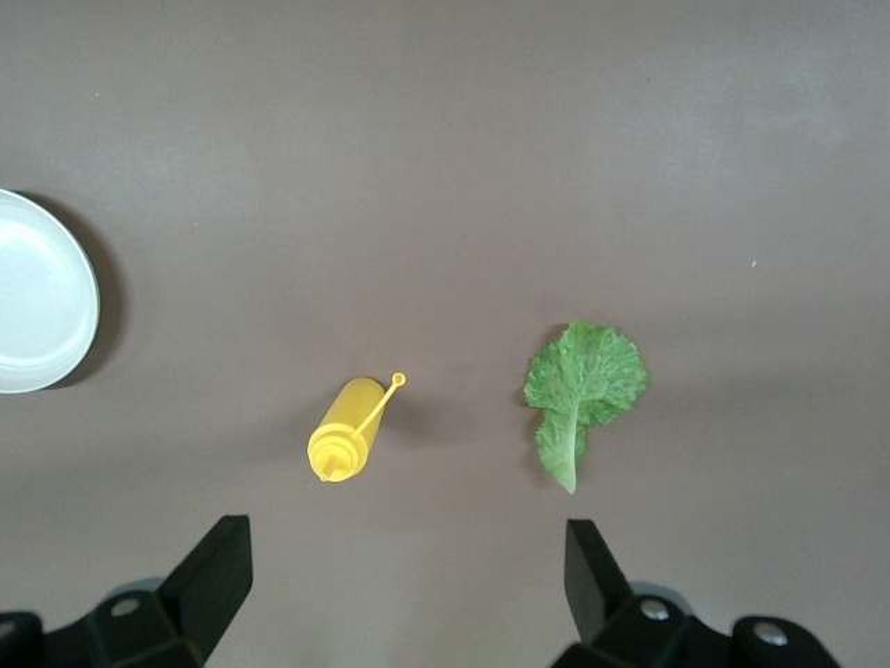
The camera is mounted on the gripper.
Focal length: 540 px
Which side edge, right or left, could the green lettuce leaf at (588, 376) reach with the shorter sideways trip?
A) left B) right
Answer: B
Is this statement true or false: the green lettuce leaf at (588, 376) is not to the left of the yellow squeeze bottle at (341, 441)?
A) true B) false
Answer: A
